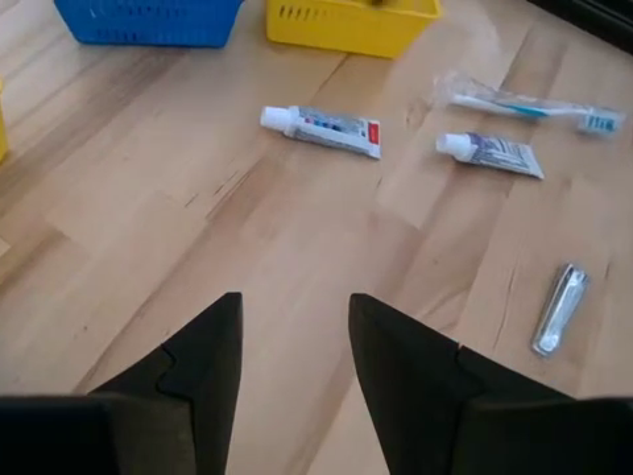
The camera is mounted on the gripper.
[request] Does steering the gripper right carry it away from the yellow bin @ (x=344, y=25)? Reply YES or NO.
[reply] NO
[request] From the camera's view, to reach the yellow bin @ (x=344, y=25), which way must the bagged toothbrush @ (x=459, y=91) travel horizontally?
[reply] left
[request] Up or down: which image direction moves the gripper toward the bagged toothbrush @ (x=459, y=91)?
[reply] up
